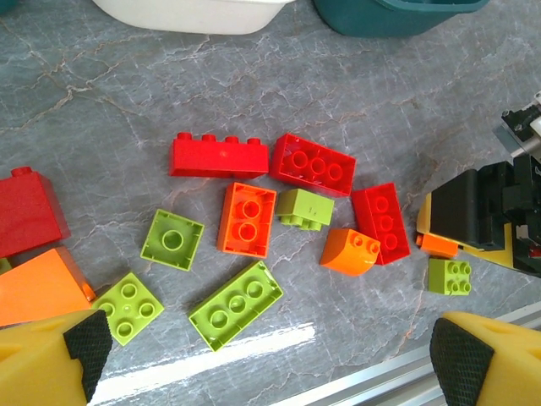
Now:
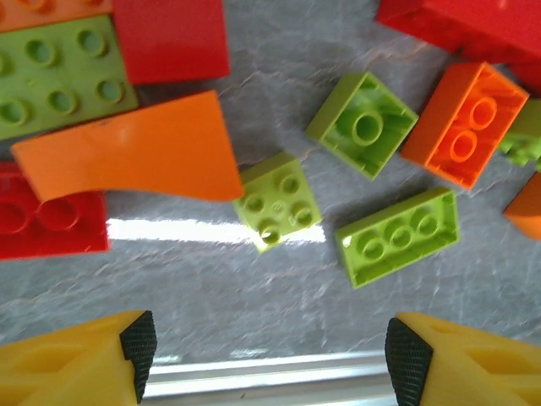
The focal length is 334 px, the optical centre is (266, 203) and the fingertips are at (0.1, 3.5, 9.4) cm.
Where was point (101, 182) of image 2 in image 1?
out of view
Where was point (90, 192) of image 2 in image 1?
out of view
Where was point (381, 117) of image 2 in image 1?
[178, 231]
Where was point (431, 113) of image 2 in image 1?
[224, 217]
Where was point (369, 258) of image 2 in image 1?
[219, 326]
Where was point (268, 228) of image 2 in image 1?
[121, 325]
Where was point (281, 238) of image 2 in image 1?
[133, 330]
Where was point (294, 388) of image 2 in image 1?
out of view
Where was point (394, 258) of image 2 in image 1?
[241, 321]
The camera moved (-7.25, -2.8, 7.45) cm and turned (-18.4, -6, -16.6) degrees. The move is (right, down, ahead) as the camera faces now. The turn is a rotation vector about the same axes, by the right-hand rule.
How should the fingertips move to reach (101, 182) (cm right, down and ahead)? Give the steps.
Same point in image 1: out of view, so can't triangulate
Depth by eye: about 10.7 cm
Right of the camera = (x - centre x) * depth / focal length = (101 - 266) * 10.7 / 334 = -5.3 cm
Down from the camera = (y - centre y) * depth / focal length = (182 - 203) * 10.7 / 334 = -0.7 cm
From the fingertips = (right, down, depth) - fingertips = (-5.3, -0.7, 10.7) - (0.1, 3.5, 9.4) = (-5.4, -4.2, 1.3) cm
Between the fingers? no
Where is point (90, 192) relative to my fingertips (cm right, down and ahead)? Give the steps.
Same point in image 1: out of view, so can't triangulate
Depth by eye: about 11.6 cm
Right of the camera = (x - centre x) * depth / focal length = (90 - 266) * 11.6 / 334 = -6.1 cm
Down from the camera = (y - centre y) * depth / focal length = (192 - 203) * 11.6 / 334 = -0.4 cm
From the fingertips = (right, down, depth) - fingertips = (-6.1, -0.4, 11.6) - (0.1, 3.5, 9.4) = (-6.2, -3.9, 2.2) cm
Between the fingers? no
